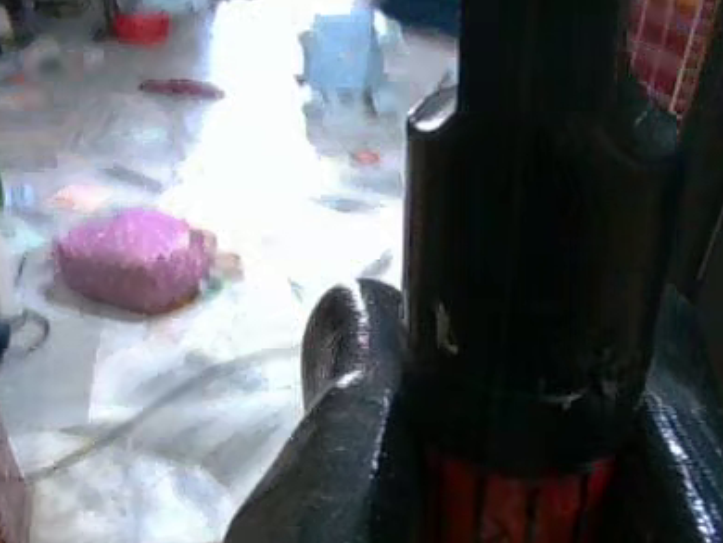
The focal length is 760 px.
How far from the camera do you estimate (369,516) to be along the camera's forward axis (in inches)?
2.35

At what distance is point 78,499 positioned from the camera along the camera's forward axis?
3.698 ft

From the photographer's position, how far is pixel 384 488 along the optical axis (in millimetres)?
63

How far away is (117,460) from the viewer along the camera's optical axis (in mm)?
1193

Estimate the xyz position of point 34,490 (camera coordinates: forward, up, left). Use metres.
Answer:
(1.139, -0.319, 0.471)

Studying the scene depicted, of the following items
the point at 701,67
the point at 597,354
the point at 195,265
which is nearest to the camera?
the point at 597,354

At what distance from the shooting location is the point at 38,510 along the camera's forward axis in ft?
3.636

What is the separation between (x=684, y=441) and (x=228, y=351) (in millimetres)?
1402

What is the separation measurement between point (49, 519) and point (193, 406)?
0.933ft

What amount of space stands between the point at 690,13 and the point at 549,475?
0.972m

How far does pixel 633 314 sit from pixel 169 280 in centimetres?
148.3

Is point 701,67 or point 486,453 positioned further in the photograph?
point 701,67

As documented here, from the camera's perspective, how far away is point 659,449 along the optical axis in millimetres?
63

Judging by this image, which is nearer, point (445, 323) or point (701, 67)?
point (445, 323)

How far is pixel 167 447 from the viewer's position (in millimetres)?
1219

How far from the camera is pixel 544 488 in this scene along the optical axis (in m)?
0.067

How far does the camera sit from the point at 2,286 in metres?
1.429

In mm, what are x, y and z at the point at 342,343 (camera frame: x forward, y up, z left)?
(83, -8, 2)

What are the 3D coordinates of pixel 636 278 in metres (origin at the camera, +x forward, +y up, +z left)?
(0.059, -0.001, -0.022)

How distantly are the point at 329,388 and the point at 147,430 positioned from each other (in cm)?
124.6

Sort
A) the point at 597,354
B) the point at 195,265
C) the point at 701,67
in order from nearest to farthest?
the point at 597,354, the point at 701,67, the point at 195,265

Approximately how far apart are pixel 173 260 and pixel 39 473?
18.68 inches

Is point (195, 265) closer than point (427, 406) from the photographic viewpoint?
No
